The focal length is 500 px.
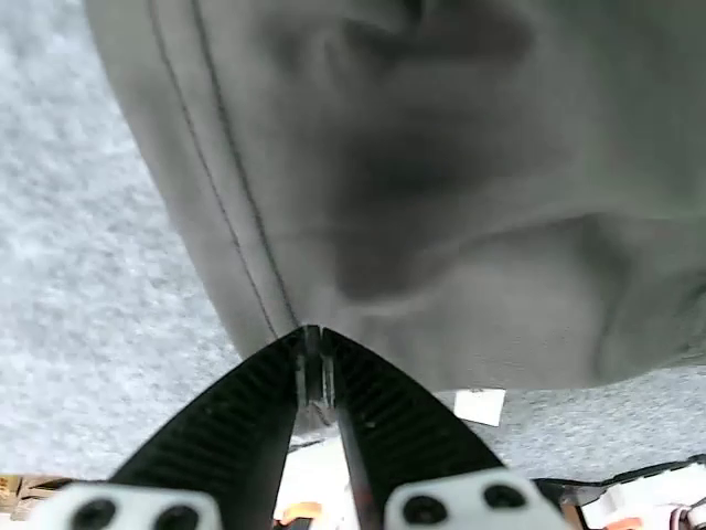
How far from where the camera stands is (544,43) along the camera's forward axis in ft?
0.321

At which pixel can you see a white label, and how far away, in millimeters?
(480, 407), 222 millimeters

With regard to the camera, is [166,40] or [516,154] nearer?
[166,40]

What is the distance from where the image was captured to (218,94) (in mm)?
99

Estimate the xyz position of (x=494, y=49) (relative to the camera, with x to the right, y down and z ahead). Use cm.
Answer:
(3.0, -4.1, 9.8)

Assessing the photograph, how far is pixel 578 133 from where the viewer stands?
0.368ft

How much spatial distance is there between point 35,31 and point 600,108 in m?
0.113

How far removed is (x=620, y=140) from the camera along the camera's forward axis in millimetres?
115

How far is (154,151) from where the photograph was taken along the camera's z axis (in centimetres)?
10.8

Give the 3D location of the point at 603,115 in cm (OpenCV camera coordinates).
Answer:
(5.8, -3.2, 11.0)

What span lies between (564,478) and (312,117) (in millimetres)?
301

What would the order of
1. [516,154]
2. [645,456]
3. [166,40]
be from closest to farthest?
1. [166,40]
2. [516,154]
3. [645,456]

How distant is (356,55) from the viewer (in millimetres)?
97

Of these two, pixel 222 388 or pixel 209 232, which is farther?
pixel 209 232

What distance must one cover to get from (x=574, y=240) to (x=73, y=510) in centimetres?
12.6

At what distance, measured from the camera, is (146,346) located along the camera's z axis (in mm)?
165

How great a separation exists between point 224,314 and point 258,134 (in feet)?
0.201

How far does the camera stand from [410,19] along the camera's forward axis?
3.68 inches
